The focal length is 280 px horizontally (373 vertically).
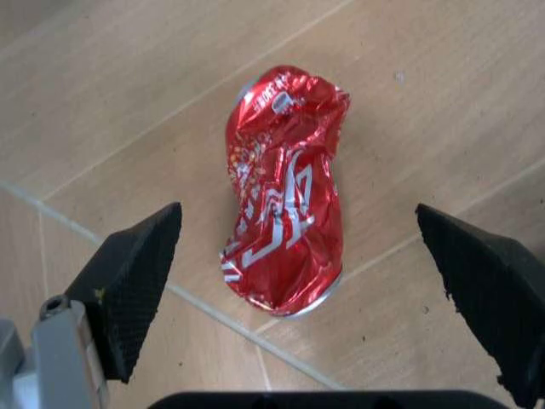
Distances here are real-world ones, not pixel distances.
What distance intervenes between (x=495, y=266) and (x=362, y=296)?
0.305 ft

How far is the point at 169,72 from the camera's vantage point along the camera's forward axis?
0.23m

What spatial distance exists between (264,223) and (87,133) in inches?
7.47

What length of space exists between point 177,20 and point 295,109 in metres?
0.16

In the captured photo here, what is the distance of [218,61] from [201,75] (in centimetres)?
1.6

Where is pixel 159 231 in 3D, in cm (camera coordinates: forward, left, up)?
(9.8, 3.9, -0.7)

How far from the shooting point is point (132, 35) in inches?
9.67

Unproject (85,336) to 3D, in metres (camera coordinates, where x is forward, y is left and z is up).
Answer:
(0.065, 0.044, -0.024)

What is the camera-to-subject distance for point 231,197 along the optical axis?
0.20m

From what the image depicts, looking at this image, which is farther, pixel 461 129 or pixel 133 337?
pixel 461 129

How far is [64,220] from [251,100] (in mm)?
179

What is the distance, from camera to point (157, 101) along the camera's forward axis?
225 mm

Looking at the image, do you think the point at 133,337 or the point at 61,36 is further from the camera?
the point at 61,36

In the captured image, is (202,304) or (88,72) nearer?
(202,304)

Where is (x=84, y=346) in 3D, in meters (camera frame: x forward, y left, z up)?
(0.063, 0.043, -0.025)

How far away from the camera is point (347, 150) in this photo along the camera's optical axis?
0.19 metres

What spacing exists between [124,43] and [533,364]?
30.1cm

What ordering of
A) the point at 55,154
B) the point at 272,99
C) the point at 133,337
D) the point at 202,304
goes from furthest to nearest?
1. the point at 55,154
2. the point at 202,304
3. the point at 272,99
4. the point at 133,337

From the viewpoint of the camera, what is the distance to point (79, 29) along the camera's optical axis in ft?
0.85

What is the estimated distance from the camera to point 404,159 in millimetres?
178

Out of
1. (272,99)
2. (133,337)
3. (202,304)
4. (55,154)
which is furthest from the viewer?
(55,154)

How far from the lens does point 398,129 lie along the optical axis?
0.18 meters

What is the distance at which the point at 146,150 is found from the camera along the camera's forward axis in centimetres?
21.8
